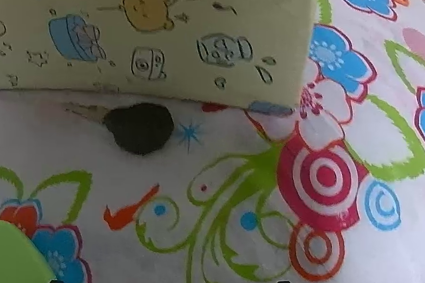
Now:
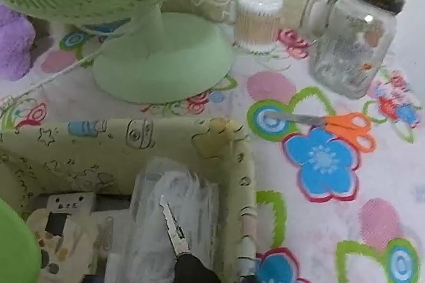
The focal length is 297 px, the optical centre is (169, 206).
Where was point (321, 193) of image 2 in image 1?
[363, 8]
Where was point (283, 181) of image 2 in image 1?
out of view
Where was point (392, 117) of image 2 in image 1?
out of view
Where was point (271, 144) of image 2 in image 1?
out of view
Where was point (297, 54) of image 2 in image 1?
out of view
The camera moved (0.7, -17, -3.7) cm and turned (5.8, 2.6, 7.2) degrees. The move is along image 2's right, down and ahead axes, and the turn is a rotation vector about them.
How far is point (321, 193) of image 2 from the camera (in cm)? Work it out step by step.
In image 1: (363, 8)
Lens distortion: too large to triangulate
Depth by eye ≈ 24.3 cm
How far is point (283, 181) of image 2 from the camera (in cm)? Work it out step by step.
In image 1: out of view, so can't triangulate
Depth by eye ≈ 25.2 cm
